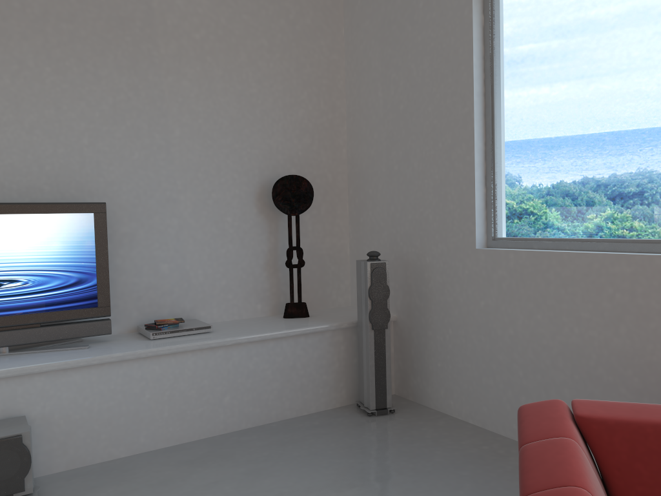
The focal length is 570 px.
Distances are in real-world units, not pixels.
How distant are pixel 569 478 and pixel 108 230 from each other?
3.36 m

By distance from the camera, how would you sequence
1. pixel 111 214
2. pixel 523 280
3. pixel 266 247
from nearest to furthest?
pixel 523 280, pixel 111 214, pixel 266 247

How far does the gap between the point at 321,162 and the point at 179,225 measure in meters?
1.35

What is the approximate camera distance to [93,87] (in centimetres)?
391

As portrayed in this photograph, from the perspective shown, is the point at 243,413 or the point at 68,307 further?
the point at 243,413

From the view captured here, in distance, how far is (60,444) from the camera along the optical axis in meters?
3.31

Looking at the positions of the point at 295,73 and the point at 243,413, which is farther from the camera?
the point at 295,73

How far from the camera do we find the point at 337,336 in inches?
170

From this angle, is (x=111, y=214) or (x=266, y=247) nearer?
(x=111, y=214)

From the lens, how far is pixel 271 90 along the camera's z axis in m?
4.63

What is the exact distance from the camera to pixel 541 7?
345 cm

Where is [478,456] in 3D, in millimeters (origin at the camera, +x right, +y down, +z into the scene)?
(871, 1228, 3368)

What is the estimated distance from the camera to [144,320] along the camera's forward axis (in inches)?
163

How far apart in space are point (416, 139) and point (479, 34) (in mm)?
840

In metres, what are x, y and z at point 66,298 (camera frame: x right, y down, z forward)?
(-1.68, 0.32, 3.63)

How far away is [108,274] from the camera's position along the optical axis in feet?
12.3

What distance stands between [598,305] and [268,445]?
213 cm

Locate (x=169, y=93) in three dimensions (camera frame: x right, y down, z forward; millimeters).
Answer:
(-1178, -1131, 4189)

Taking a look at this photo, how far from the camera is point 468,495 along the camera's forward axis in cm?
291

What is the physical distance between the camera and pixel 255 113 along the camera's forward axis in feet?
15.0

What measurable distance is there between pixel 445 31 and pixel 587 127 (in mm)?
1268

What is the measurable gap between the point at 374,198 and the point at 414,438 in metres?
1.95

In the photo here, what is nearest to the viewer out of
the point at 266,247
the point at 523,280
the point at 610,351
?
the point at 610,351
